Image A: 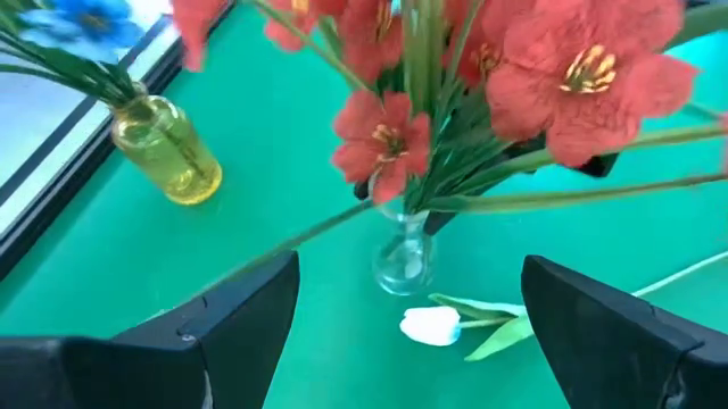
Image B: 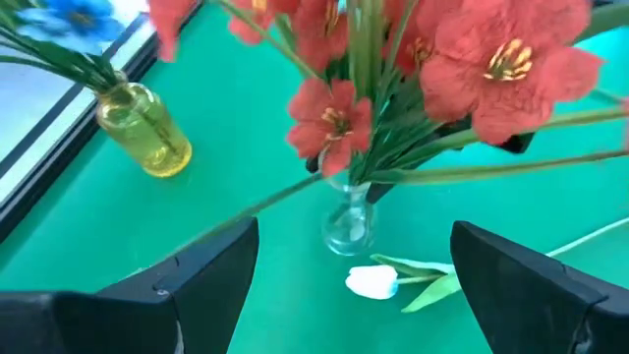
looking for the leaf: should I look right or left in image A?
right

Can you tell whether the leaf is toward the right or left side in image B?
right

